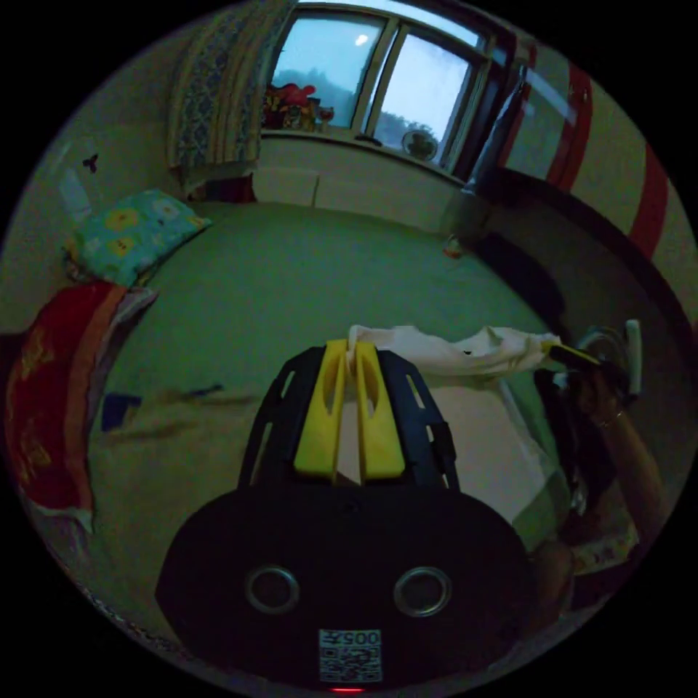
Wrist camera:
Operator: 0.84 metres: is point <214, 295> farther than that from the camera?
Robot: No.
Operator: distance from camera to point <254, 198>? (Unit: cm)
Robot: Depth: 116.5 centimetres.
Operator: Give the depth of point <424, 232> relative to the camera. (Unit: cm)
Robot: The depth is 148.9 centimetres.
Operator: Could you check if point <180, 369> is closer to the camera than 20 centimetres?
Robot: No.
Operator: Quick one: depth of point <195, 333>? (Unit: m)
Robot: About 0.408 metres from the camera.
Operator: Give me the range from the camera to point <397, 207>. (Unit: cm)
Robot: I'd estimate 140.4 centimetres.
